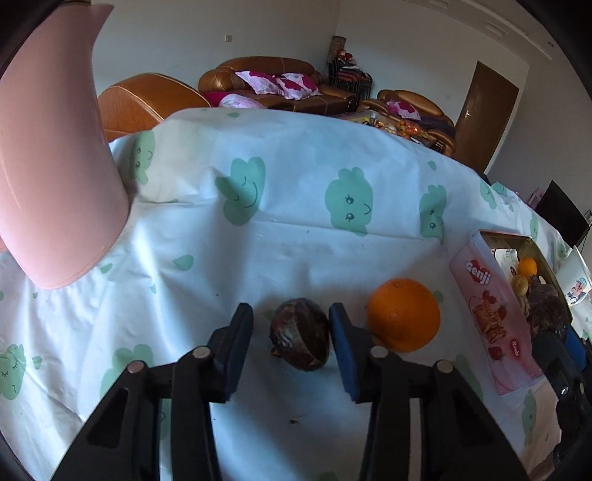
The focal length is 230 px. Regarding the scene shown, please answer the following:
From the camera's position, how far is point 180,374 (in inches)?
2.40

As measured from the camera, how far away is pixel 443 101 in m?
2.54

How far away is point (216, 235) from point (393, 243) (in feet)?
0.46

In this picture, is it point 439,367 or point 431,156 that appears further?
point 431,156

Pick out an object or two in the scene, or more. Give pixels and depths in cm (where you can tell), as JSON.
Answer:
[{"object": "tin", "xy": [485, 318]}, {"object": "dark brown-purple fruit", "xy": [300, 335], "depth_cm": 9.1}, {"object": "orange", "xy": [403, 315], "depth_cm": 10.5}]

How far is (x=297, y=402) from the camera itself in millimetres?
98

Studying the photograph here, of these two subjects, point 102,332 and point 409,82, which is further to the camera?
point 409,82

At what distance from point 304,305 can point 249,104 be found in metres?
1.21

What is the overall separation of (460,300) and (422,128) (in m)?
3.38

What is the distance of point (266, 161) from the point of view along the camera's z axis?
0.584 ft

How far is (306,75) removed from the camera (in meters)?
2.45

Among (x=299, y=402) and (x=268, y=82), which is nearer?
(x=299, y=402)

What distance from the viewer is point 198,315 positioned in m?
0.12

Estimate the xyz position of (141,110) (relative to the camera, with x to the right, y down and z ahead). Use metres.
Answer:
(-0.626, -0.603, 0.660)

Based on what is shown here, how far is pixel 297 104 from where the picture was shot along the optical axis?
187.1 centimetres

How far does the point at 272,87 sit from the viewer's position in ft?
5.71

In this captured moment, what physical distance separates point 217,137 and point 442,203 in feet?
0.75

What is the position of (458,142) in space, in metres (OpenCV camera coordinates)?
(3.070, -1.998, 2.862)
